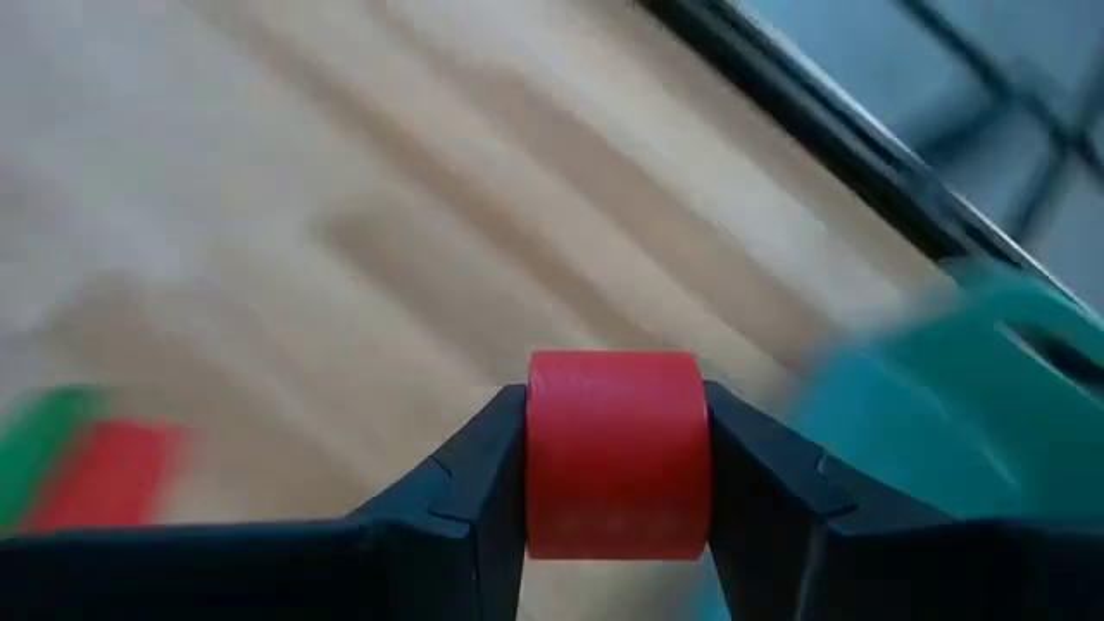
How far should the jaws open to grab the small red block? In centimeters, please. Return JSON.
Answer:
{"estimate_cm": 2.9}
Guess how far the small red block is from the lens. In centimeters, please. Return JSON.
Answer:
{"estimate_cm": 8.6}
